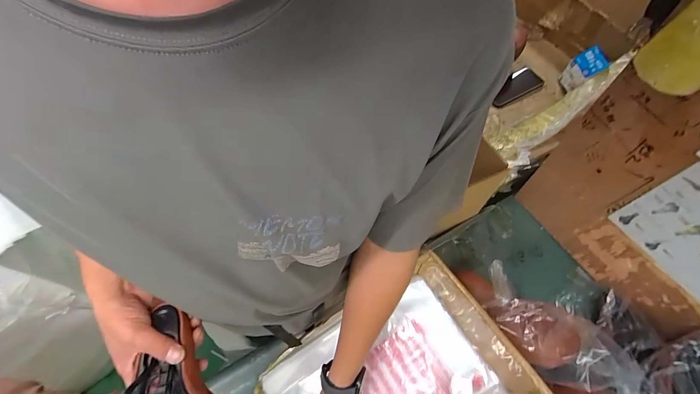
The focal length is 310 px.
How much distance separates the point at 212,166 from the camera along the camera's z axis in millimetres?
194

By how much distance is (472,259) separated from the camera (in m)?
0.757

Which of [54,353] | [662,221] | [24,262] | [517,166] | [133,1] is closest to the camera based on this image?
[133,1]

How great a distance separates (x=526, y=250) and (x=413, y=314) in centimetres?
33.2

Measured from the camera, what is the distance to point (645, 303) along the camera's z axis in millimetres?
612

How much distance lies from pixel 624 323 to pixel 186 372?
79.7 cm

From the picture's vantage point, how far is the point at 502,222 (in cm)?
79.7

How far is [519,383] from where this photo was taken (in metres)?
0.513

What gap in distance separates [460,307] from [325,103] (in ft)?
1.677

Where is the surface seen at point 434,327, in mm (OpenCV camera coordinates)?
(176, 272, 649)

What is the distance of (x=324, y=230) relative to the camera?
26.2 cm

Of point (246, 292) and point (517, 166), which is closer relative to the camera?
point (246, 292)

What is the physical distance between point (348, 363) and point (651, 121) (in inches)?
24.29

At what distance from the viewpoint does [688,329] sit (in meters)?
0.535

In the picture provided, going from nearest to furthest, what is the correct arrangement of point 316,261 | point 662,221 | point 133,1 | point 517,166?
1. point 133,1
2. point 316,261
3. point 662,221
4. point 517,166

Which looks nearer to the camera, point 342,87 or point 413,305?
point 342,87

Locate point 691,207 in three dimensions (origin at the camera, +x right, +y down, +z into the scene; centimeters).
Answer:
(52.0, 1.7, 47.3)

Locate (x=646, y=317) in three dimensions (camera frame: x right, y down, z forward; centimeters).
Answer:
(57.8, 23.4, 60.5)

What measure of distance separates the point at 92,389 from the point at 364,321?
135.8 centimetres

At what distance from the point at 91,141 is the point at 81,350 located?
1.309 m

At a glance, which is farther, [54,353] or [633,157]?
[54,353]

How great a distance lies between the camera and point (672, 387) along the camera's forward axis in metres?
0.489

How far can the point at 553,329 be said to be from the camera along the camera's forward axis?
53.1 centimetres
